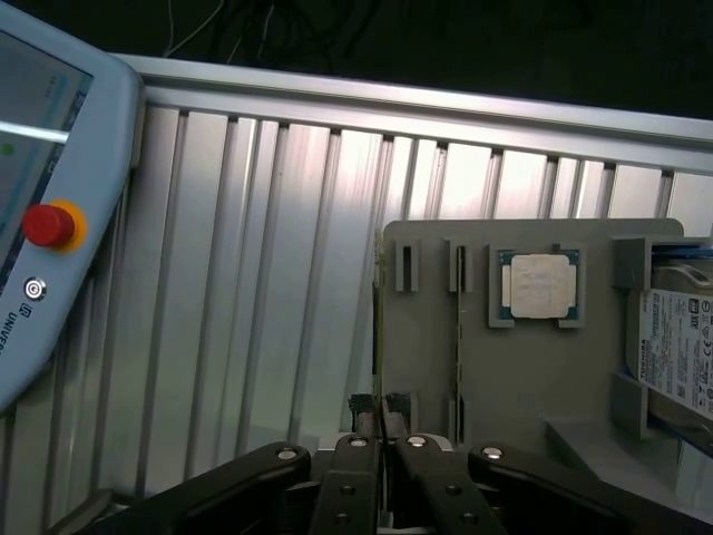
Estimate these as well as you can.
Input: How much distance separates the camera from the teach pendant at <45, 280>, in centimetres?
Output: About 31.3 cm.
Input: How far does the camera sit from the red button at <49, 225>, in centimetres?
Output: About 29.0 cm.
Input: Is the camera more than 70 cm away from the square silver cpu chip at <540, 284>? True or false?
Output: False.
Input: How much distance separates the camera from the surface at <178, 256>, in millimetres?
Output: About 344 mm.
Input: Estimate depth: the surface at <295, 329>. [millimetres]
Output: About 337 mm.
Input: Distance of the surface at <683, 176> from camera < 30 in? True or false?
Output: True.
